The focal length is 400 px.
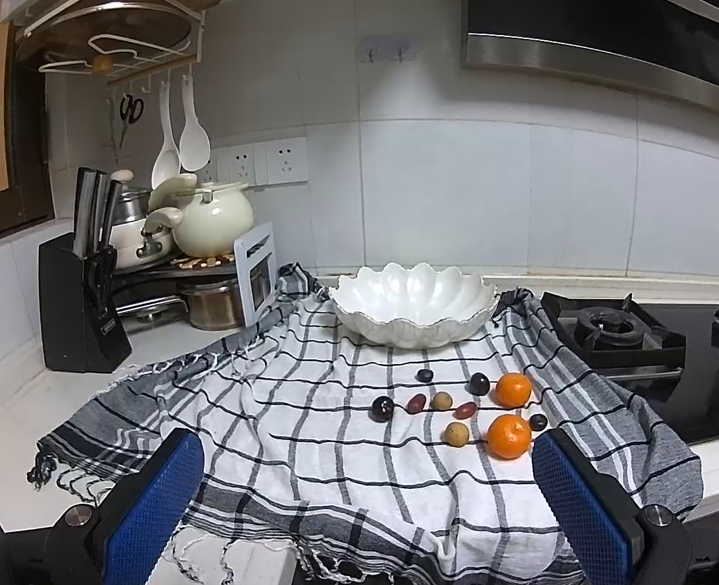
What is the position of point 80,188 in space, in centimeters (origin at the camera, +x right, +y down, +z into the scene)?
(-39.9, -15.5, 45.7)

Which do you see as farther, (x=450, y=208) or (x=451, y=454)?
(x=450, y=208)

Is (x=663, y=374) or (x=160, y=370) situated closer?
(x=663, y=374)

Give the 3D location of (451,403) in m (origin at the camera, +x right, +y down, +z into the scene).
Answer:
(0.110, 0.132, 0.455)

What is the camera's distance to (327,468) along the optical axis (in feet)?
1.22

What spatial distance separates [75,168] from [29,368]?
415 mm

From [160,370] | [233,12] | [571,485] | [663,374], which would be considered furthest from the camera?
[233,12]

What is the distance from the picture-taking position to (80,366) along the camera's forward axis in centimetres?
55.9

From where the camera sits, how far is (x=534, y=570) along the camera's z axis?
0.27 meters

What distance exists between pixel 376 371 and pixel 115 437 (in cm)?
36.6

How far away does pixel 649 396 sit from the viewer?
0.42 m

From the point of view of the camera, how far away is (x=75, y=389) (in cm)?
51.7

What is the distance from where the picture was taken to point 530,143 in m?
0.70

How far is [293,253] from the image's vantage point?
83.6cm

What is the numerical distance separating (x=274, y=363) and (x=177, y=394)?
0.15 meters

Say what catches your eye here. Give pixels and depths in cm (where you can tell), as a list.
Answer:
- white scalloped bowl [414, 312]
- knife block [76, 311]: 51.8 cm
- checked cloth [306, 428]: 43.6 cm

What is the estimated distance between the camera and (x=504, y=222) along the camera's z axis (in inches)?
30.04

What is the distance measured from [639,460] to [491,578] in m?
0.20
